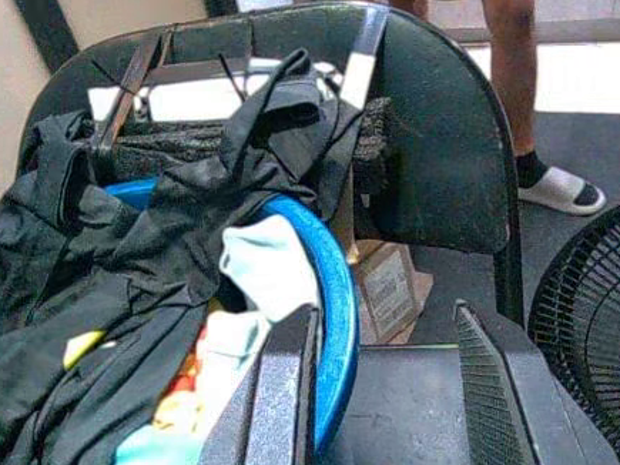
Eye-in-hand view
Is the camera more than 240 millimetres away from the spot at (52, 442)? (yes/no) Yes
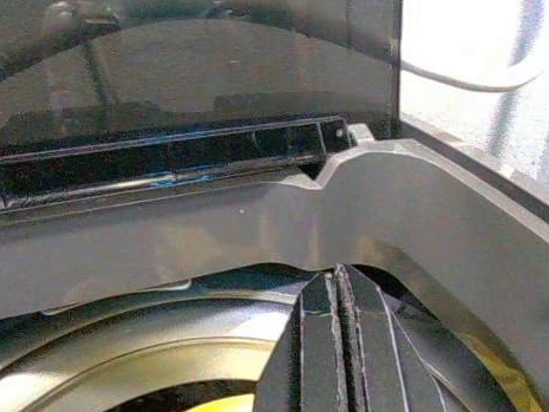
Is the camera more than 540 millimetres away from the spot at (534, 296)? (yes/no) No
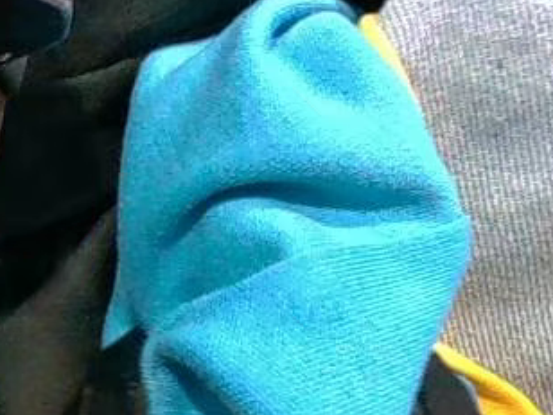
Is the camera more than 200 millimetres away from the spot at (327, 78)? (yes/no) No
